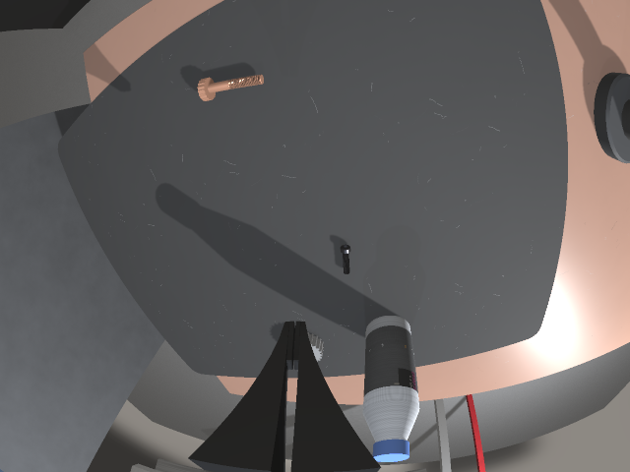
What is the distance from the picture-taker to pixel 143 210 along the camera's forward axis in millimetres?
257

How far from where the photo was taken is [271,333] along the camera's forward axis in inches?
12.42

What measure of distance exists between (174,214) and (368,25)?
24.8 cm

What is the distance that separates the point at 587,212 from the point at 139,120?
466 mm

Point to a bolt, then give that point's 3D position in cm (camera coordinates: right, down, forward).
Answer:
(346, 258), at (2.8, 2.0, 23.7)

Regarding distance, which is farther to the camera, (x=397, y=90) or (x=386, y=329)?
(x=386, y=329)

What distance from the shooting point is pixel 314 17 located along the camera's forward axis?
0.15 meters

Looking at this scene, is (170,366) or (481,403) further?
(170,366)

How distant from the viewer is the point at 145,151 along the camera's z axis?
0.729ft

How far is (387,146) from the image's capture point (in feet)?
0.63

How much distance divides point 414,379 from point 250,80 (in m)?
0.28

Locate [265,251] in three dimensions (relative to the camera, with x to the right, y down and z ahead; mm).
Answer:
(-48, 15, 255)

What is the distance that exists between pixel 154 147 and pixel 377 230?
225 millimetres

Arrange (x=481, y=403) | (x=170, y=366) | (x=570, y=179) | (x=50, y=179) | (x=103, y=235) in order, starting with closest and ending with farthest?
(x=570, y=179) → (x=103, y=235) → (x=50, y=179) → (x=481, y=403) → (x=170, y=366)

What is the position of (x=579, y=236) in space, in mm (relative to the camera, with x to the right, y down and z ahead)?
(286, 1, 190)

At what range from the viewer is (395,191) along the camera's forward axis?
208mm

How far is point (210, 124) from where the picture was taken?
202 mm

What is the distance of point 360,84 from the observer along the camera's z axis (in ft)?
0.56

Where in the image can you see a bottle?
(390,387)
